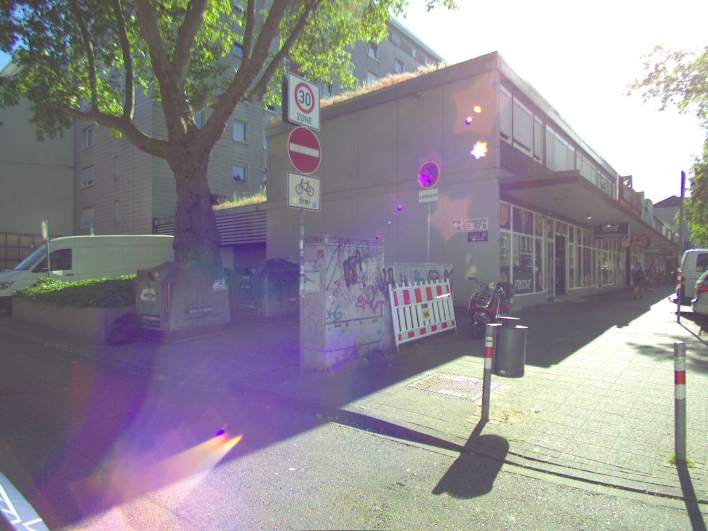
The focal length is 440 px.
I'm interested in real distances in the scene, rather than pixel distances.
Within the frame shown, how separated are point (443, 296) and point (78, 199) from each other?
106 feet

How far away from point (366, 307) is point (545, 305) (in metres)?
10.5

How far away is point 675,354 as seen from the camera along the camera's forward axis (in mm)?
7025

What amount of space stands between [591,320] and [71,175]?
116 feet

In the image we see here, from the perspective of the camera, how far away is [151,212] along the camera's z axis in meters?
24.9

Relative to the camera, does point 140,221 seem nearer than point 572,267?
No

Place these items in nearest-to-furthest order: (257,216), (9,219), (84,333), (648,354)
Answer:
(648,354) < (84,333) < (257,216) < (9,219)

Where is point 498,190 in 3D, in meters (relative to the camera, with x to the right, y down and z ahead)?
(4.11, -2.06, 12.57)

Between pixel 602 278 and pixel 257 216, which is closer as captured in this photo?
pixel 257 216

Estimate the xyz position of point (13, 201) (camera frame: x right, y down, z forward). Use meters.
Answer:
(-23.15, -4.25, 29.69)

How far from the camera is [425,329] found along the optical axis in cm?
788

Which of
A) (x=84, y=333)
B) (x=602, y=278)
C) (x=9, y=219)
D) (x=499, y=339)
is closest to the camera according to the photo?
(x=499, y=339)

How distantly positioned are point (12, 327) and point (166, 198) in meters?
14.6

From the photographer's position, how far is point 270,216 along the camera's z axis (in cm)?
1849

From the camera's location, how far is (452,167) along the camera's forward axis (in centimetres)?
1334

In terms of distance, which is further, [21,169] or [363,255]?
[21,169]

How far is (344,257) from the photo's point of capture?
629cm

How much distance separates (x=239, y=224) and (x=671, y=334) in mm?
16366

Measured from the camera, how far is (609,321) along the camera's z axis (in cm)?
1071

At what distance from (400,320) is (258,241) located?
13.8 m

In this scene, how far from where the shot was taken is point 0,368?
7.00 meters

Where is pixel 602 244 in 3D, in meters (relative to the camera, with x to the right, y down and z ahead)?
(13.51, -1.11, 24.24)

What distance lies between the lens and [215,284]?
9.46 meters
